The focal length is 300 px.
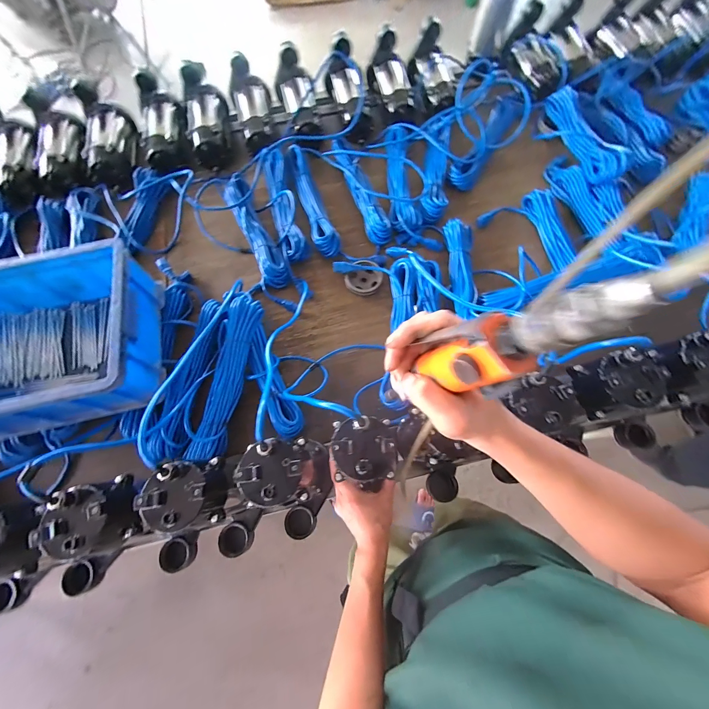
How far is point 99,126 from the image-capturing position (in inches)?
35.52

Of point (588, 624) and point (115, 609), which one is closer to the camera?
point (588, 624)

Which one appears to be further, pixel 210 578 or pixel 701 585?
pixel 210 578

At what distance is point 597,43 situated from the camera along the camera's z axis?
1006 mm

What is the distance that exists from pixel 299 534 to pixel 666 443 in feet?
5.517

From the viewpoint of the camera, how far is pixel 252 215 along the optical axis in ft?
2.588

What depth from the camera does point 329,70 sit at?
921mm

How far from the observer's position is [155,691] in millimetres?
1274

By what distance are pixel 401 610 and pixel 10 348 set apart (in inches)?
35.54

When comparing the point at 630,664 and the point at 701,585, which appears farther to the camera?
the point at 701,585

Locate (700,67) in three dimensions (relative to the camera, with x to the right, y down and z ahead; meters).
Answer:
(1.070, -0.888, 0.938)

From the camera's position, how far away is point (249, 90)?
2.940 feet

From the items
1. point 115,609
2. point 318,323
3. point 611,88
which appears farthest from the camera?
point 115,609

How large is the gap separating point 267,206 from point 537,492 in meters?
0.875

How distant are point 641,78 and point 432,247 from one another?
2.929ft

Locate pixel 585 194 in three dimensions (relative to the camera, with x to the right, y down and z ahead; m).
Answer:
(0.604, -0.418, 0.793)

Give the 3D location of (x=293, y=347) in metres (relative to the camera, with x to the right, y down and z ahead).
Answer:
(-0.145, -0.016, 0.723)

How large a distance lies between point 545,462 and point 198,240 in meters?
0.886

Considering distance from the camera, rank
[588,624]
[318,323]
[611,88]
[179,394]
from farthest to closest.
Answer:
[611,88], [318,323], [179,394], [588,624]

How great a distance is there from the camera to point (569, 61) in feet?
2.943

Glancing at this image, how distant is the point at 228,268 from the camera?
31.85 inches

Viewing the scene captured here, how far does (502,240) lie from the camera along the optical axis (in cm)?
82.2

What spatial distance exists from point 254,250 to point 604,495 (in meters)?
0.768
